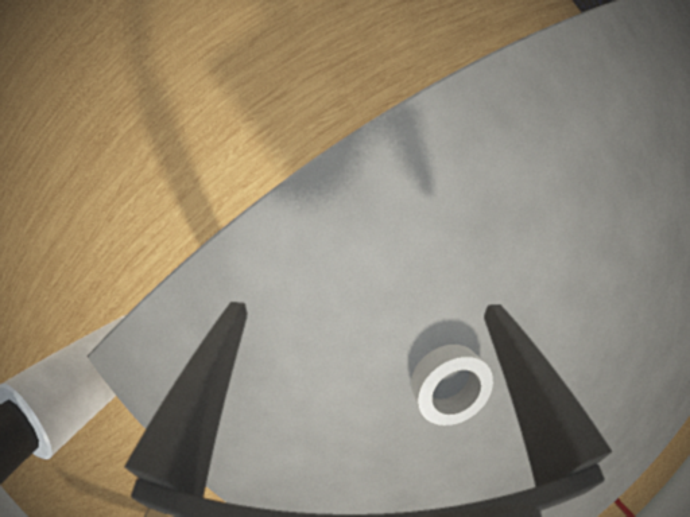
(1) How far is pixel [111, 484] from where the picture was taken?
[A] 420.3 centimetres
[B] 105.6 centimetres
[C] 838.4 centimetres
[D] 210.7 centimetres
Solution: [B] 105.6 centimetres
(2) What is the distance between pixel [526, 31] and pixel [487, 179], measured point to point?
[A] 265.6 centimetres
[B] 129.7 centimetres
Solution: [B] 129.7 centimetres
(3) What distance separates pixel [130, 284] from the camera?
[A] 184.9 centimetres
[B] 92.8 centimetres
Solution: [B] 92.8 centimetres
(4) What is the distance between pixel [111, 484] and pixel [182, 203], measured point to point?
[A] 82.3 centimetres
[B] 165.6 centimetres
[C] 116.7 centimetres
Solution: [B] 165.6 centimetres
